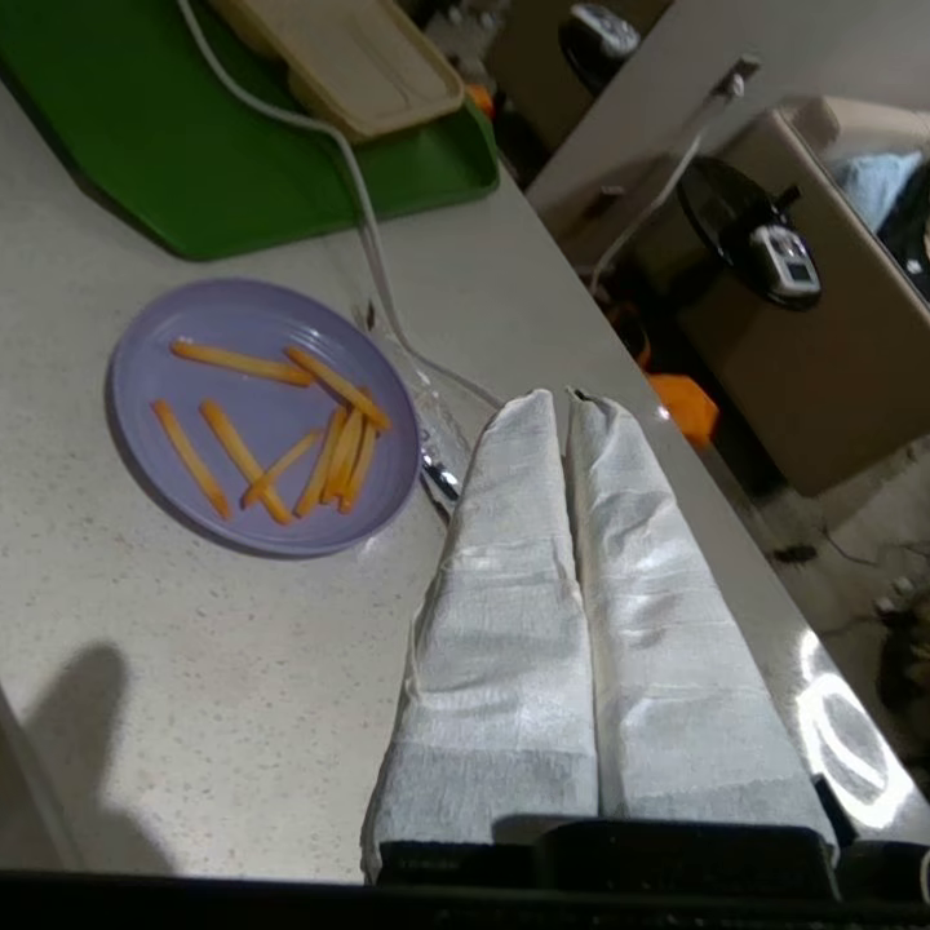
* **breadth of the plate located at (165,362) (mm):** 187
